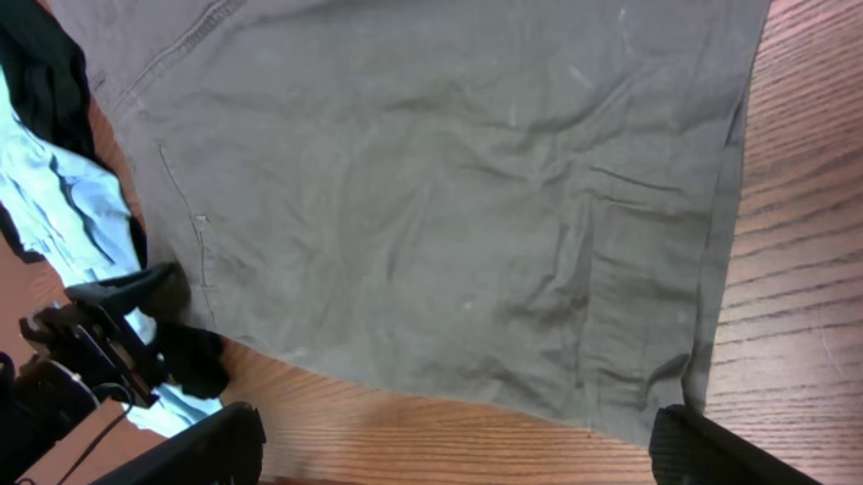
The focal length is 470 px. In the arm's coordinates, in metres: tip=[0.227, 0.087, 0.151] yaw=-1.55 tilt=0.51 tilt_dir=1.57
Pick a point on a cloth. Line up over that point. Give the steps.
Cloth: pixel (436, 171)
Spot straight below the gripper: (621, 213)
Error right in the picture ≈ -0.105 m
Error up in the picture ≈ 0.007 m
Picture right, in the arm's axes = (cos(yaw), sin(yaw)) = (cos(-1.55), sin(-1.55)) = (0.021, -1.000)
Picture up, in the arm's axes = (-sin(yaw), cos(yaw)) = (1.000, 0.021)
Move = error right · picture right + error up · picture up = -0.105 · (0.021, -1.000) + 0.007 · (1.000, 0.021) = (0.005, 0.105) m
Target = tip + move = (0.227, 0.087) + (0.005, 0.105) = (0.232, 0.192) m
Distance to move = √(0.005² + 0.105²) = 0.105 m
Lined up before the move (within 0.02 m)? 0.105 ≥ 0.02, so no
